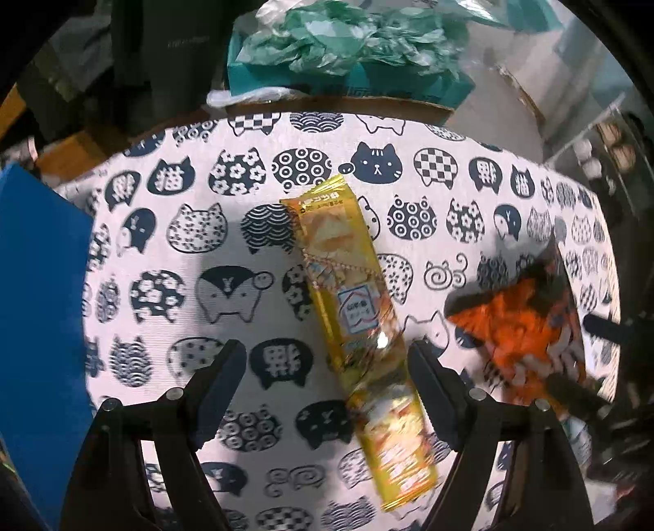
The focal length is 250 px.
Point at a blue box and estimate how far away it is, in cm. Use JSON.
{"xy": [368, 78], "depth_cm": 23.4}
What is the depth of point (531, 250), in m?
0.19
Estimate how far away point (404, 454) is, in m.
0.12
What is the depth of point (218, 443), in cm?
12.5
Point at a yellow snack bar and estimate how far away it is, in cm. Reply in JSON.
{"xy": [366, 347], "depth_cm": 12.7}
